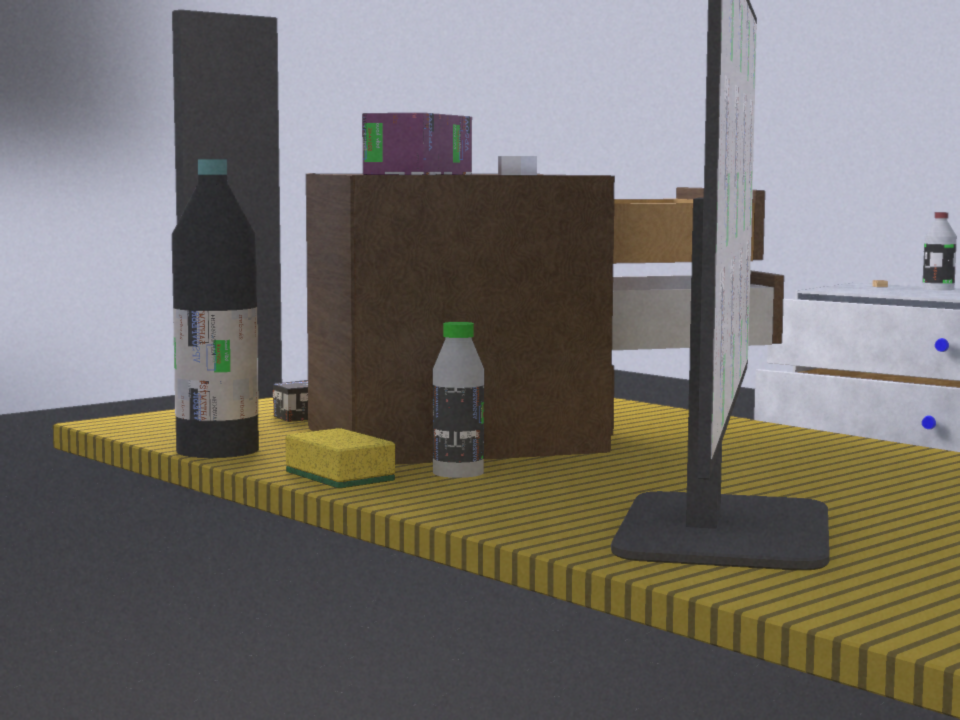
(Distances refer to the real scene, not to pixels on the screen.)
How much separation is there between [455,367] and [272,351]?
3.482 m

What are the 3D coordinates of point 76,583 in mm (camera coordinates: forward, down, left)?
(3687, 542, 978)

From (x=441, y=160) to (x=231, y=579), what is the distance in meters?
2.307

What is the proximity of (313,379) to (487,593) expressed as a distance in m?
1.960

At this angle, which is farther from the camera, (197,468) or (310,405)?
(310,405)

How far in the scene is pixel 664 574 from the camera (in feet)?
3.773

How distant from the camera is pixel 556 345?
1.602 m

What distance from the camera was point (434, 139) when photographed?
1601 mm

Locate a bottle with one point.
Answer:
[458, 405]

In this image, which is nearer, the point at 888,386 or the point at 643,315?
the point at 643,315

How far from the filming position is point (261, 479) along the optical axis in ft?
4.887

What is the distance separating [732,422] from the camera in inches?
72.03

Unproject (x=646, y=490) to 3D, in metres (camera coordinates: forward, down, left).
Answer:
(1.446, 0.124, -0.158)

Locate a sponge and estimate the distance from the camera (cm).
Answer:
(340, 458), 144.5 cm

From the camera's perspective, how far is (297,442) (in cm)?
150.3

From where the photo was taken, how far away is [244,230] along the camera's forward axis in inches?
62.53

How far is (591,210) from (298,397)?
1.483 feet

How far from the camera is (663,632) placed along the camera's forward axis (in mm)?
3318

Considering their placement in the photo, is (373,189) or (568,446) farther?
(568,446)
